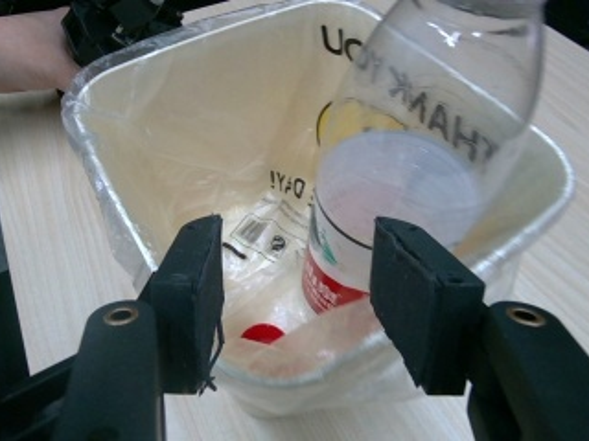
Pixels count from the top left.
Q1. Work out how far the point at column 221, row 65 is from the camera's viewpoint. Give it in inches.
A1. 8.2 inches.

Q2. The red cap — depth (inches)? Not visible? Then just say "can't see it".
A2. 9.6 inches.

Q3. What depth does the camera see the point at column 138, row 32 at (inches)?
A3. 11.4 inches.

